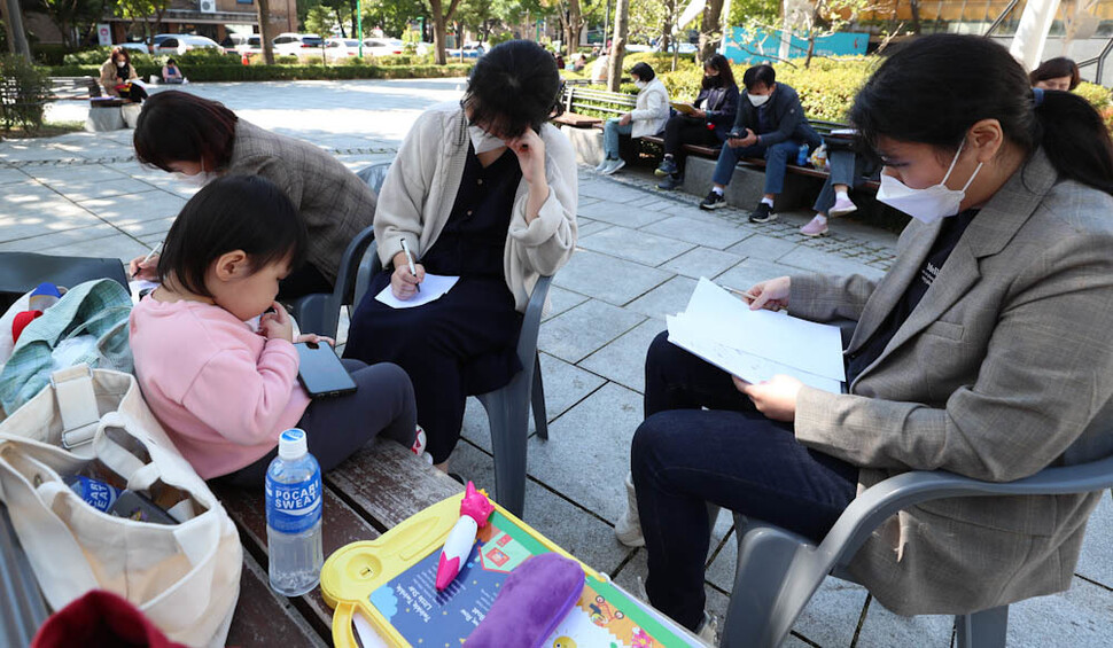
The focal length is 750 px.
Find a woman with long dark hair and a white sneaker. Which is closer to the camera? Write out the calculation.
Woman with long dark hair: at (472, 233), depth: about 169.5 cm
White sneaker: at (630, 520), depth: about 152.0 cm
Depths: 152.0 < 169.5
Closer to the camera: white sneaker
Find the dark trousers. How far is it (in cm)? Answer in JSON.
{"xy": [717, 473], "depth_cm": 111.5}
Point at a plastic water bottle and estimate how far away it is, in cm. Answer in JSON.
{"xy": [294, 517], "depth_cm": 85.9}
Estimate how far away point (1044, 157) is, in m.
1.022
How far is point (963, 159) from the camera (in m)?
1.026
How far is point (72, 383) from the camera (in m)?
0.829
